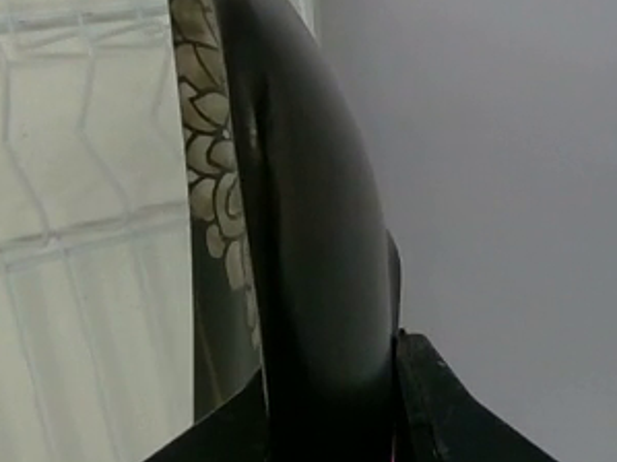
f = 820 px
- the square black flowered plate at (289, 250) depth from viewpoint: 4.0 in.
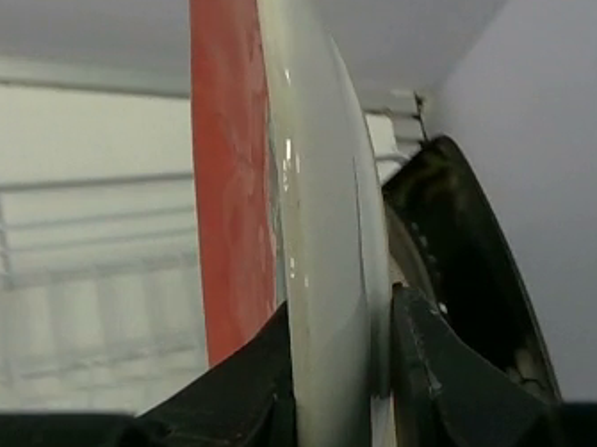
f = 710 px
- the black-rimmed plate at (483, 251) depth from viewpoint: 14.8 in.
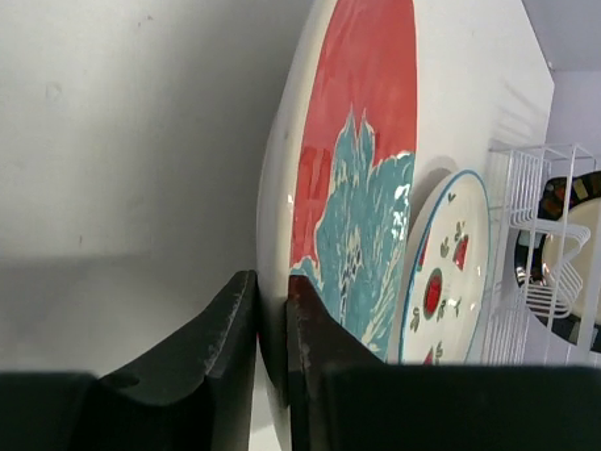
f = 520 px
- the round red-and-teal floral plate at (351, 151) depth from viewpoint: 8.5 in.
